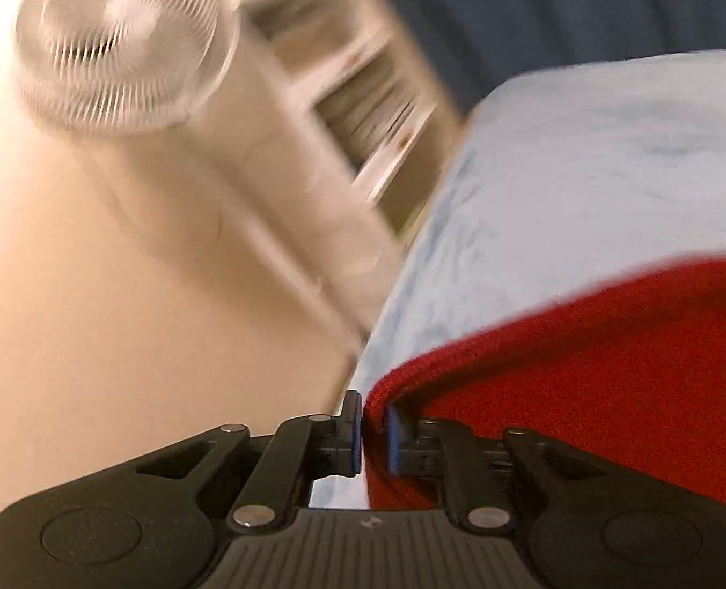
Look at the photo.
Query: What depth does the camera see the white fan at 118,47 at? Use centimeters.
Result: 36.9 centimetres
Query: Next: the surface at 228,290 or the bed cover at 601,159, which is closer to the camera?
Result: the bed cover at 601,159
Query: Can you tell how far the surface at 563,110 is from the camera? Use centimeters.
Result: 63.3 centimetres
Query: In terms of distance from the camera, does the surface at 81,457 exceed the surface at 547,230? Write 1 for yes and 0 for no.
Result: 1
Query: Next: the surface at 660,126 or the surface at 605,55, which is closer to the camera?
Result: the surface at 660,126
